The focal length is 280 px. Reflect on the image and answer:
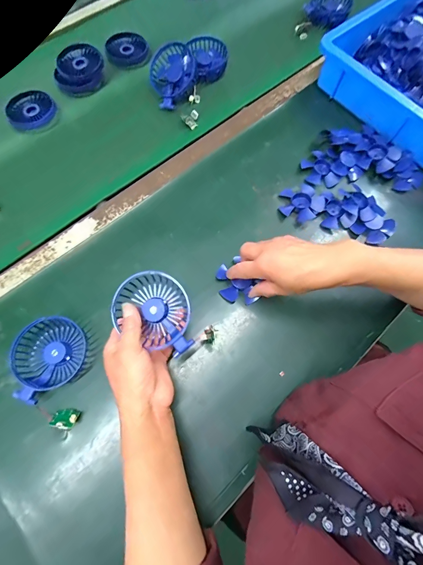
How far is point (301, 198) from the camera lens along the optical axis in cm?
46.4

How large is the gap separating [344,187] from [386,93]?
6.10 inches

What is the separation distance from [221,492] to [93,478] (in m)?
0.16

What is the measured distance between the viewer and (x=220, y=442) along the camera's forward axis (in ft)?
1.15

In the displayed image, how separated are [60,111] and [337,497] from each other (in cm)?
68.1

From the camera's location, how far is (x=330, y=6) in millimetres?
644

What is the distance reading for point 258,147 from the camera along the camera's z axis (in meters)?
0.49

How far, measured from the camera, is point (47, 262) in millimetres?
420

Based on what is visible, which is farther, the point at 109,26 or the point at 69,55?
the point at 109,26

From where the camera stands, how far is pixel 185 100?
53.4cm

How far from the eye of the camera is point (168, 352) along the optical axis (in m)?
0.36

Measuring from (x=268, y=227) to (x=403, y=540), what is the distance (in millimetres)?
374

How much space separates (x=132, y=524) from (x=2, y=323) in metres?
0.30

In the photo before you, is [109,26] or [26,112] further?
[109,26]

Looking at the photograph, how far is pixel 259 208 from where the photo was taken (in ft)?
1.52

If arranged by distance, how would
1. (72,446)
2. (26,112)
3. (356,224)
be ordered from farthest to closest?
(26,112), (356,224), (72,446)

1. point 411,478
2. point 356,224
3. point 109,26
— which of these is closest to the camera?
point 411,478

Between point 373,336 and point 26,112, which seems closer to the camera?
point 373,336

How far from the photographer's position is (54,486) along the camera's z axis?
32.9cm

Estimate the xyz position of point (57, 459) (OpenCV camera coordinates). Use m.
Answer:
(-0.183, 0.211, 0.335)

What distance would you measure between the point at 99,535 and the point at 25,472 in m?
0.11

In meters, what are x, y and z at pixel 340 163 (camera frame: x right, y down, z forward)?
(0.220, -0.202, 0.482)

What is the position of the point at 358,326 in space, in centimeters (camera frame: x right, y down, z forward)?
(21.5, 6.3, 41.1)
